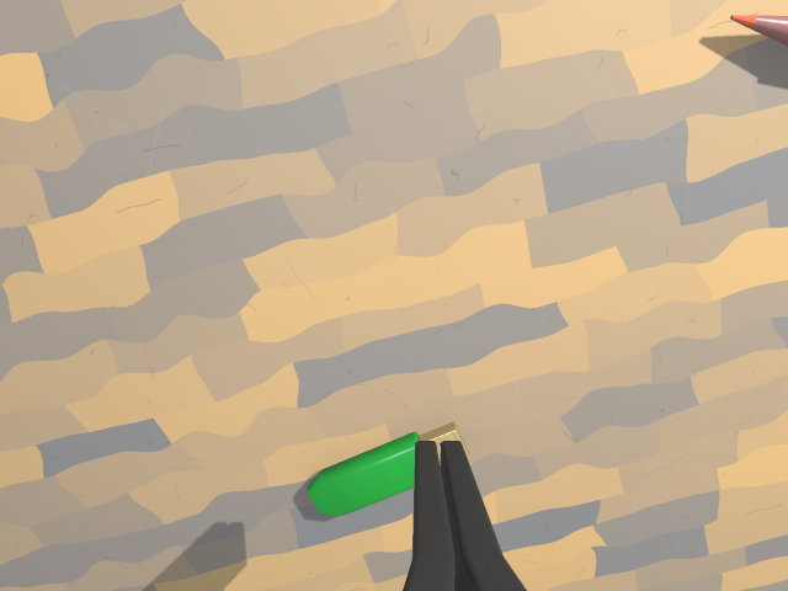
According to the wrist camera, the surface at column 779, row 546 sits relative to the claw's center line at 0.076 m down.
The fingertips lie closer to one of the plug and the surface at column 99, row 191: the plug.
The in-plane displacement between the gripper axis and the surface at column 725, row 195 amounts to 0.083 m to the right and 0.047 m up.
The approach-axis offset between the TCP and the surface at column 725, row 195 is 0.056 m.
